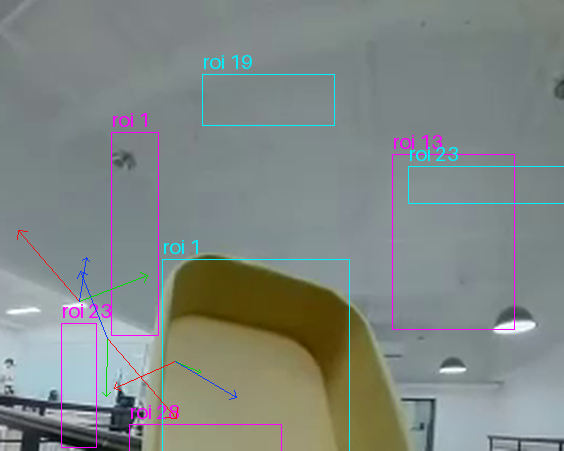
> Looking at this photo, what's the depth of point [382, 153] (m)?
3.30 m
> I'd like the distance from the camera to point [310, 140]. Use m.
3.16 m
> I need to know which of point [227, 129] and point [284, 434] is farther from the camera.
point [227, 129]
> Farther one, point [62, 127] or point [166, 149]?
point [166, 149]
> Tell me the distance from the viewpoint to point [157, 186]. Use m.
3.33 m
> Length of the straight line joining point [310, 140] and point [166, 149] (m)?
1.28 m
